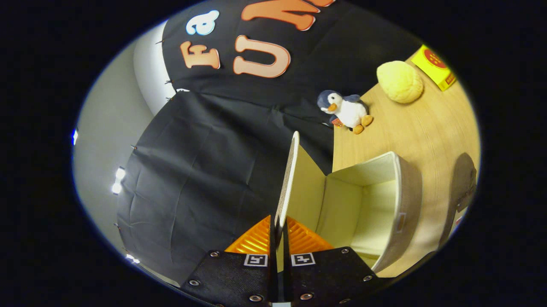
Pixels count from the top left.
Range to the point at (257, 201)? A rough figure will do. 864 mm.
Quick sanity check: the plush penguin at (345, 109) more than 1000 mm out from the camera? No.
What's the camera's distance to the point at (234, 188)? A rough figure will do. 876 mm.
What depth does the camera see the point at (249, 82) at? A rough figure will do. 832 mm.
Depth order question: does the point at (269, 134) come after the point at (360, 166) going away from the camera? Yes.
Distance from camera: which is greater, the point at (176, 167) or the point at (392, 166)? The point at (176, 167).
If I drew a straight line from the point at (360, 166) to the plush penguin at (345, 109), how long would it be? A rough figure will do. 335 mm.
